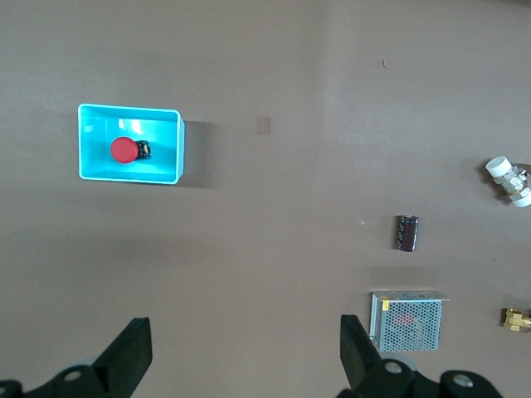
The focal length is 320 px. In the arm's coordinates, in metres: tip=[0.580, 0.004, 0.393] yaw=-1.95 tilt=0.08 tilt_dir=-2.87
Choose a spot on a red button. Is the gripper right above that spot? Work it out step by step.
Red button: at (121, 150)
Spot straight below the gripper: (251, 204)
Offset right in the image: about -0.181 m
Offset up in the image: about 0.096 m
Image right, in the arm's axes = (cos(yaw), sin(yaw)) = (cos(-1.95), sin(-1.95)) = (-0.370, -0.929)
Image up, in the arm's axes = (-sin(yaw), cos(yaw)) = (0.929, -0.370)
Move = offset right * image right + offset up * image up = -0.181 * (-0.370, -0.929) + 0.096 * (0.929, -0.370) = (0.156, 0.133) m
Goal = tip + move = (0.580, 0.004) + (0.156, 0.133) = (0.736, 0.137) m
Length of the move = sqrt(0.156^2 + 0.133^2) = 0.205 m
Lined up (within 0.02 m)? 0.205 >= 0.02, so no
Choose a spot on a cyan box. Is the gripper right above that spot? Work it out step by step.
Cyan box: at (170, 140)
Spot straight below the gripper: (251, 204)
Offset right in the image: about -0.132 m
Offset up in the image: about 0.112 m
Image right, in the arm's axes = (cos(yaw), sin(yaw)) = (cos(-1.95), sin(-1.95)) = (-0.370, -0.929)
Image up, in the arm's axes = (-sin(yaw), cos(yaw)) = (0.929, -0.370)
Move = offset right * image right + offset up * image up = -0.132 * (-0.370, -0.929) + 0.112 * (0.929, -0.370) = (0.153, 0.081) m
Goal = tip + move = (0.580, 0.004) + (0.153, 0.081) = (0.733, 0.085) m
Length of the move = sqrt(0.153^2 + 0.081^2) = 0.173 m
Lined up (within 0.02 m)? 0.173 >= 0.02, so no
